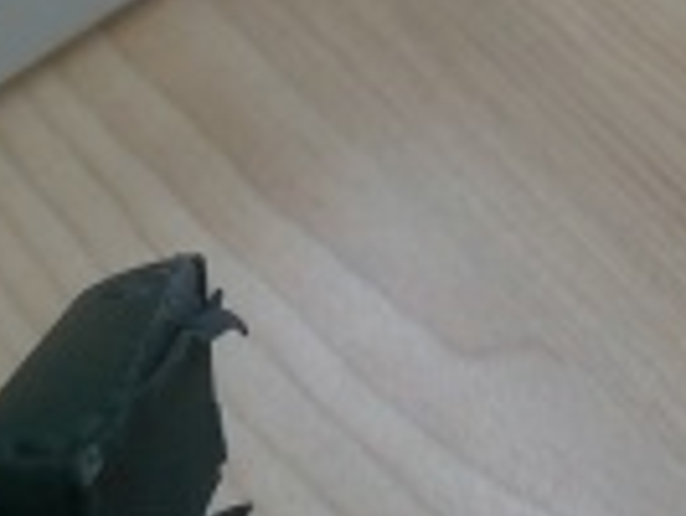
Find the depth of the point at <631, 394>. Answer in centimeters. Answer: 19
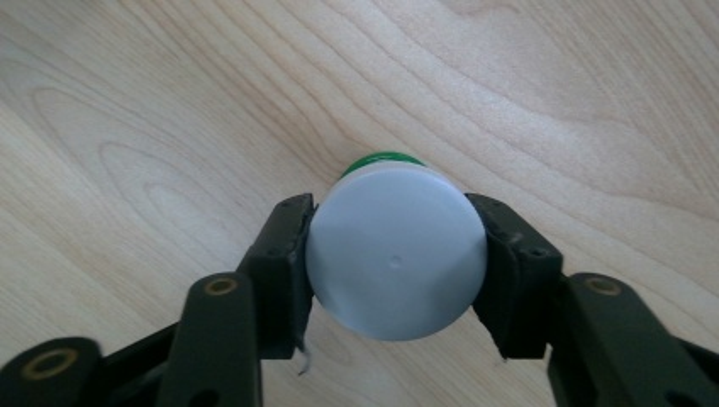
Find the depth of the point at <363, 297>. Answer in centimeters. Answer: 8
